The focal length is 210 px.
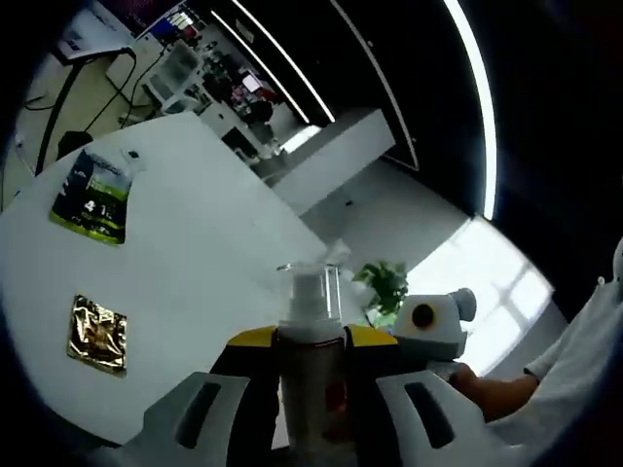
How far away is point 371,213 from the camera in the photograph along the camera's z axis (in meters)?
3.385

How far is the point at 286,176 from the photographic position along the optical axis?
2.935 meters

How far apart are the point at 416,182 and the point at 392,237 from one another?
1224 mm

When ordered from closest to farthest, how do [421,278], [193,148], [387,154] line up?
[193,148], [421,278], [387,154]

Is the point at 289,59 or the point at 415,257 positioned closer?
the point at 415,257

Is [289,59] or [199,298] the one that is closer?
[199,298]

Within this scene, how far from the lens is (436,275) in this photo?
2.317m

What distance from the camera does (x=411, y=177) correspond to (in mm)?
3416

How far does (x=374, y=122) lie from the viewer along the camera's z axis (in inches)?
110.68

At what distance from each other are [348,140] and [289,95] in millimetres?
3501

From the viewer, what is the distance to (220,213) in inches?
18.18

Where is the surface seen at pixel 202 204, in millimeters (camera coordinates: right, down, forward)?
(-249, -64, 409)

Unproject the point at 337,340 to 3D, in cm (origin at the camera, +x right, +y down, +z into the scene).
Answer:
(1.1, 5.1, 8.9)

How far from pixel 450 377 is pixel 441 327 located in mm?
48

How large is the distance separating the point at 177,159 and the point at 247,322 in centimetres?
42.0

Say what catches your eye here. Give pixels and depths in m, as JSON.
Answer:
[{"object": "white tabletop", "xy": [195, 263], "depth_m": 0.282}]

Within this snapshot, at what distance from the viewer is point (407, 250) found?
272.3 centimetres

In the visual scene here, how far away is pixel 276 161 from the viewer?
84.27 inches
